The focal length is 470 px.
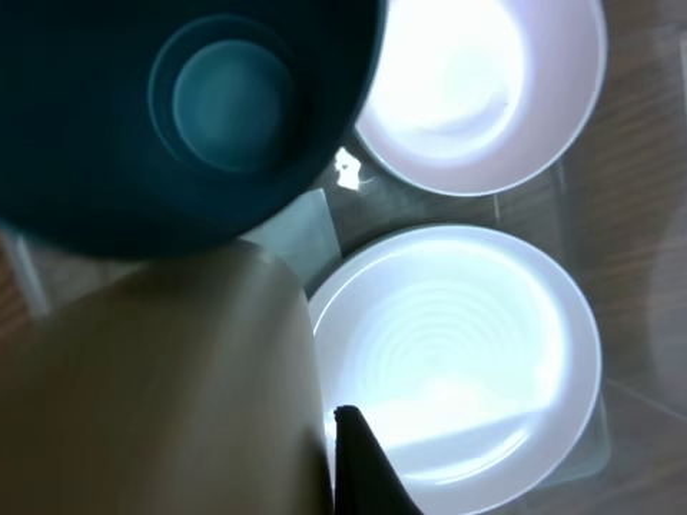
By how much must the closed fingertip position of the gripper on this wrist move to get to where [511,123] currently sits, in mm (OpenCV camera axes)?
(91, -102, 146)

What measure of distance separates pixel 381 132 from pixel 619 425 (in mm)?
270

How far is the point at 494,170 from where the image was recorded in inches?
9.23

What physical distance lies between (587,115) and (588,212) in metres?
0.10

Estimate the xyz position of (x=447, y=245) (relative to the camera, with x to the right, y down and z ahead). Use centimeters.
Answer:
(5.6, -0.7, 25.7)

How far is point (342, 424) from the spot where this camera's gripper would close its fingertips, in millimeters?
14

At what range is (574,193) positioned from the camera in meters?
0.30

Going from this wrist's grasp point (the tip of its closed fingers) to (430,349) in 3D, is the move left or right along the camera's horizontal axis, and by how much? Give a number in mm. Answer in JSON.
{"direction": "right", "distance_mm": 59}

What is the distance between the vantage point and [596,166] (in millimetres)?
298

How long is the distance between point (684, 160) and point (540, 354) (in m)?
0.15

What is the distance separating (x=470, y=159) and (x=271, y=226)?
0.12 m

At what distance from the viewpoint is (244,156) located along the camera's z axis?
24.0cm

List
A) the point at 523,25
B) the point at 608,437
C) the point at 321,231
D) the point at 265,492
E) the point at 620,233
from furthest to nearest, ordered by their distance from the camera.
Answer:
the point at 608,437 → the point at 620,233 → the point at 321,231 → the point at 523,25 → the point at 265,492

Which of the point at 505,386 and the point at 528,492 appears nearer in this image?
the point at 505,386

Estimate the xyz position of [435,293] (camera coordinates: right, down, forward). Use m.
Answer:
(0.054, 0.022, 0.279)

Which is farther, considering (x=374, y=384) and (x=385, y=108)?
(x=374, y=384)

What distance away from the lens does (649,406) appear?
1.094 ft

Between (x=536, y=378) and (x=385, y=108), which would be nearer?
(x=385, y=108)

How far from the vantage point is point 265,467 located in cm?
6.7

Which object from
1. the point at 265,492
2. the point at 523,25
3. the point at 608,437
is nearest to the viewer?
the point at 265,492

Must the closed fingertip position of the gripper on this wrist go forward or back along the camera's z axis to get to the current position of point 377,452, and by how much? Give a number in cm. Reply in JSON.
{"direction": "back", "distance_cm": 2.3}

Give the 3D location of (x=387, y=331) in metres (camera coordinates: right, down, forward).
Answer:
(0.026, 0.045, 0.286)

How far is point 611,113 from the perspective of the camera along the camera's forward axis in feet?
0.96

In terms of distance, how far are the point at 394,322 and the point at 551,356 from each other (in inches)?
3.93

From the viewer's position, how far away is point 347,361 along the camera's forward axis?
0.946 ft

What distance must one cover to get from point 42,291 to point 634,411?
40.8 cm

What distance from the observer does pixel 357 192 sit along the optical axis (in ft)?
0.94
